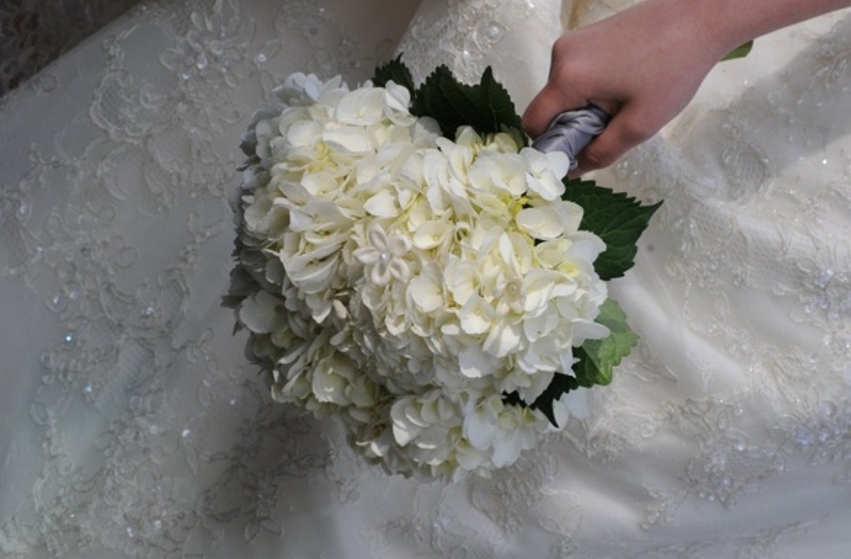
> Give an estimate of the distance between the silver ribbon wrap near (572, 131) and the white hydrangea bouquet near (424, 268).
0.177 meters.
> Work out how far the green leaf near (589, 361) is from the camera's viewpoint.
0.907 meters.
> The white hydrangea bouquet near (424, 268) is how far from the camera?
0.838 meters.
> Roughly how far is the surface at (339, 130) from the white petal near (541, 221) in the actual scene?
0.124 meters.
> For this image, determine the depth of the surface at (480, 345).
0.838 meters.
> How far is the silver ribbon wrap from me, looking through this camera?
0.968 meters.
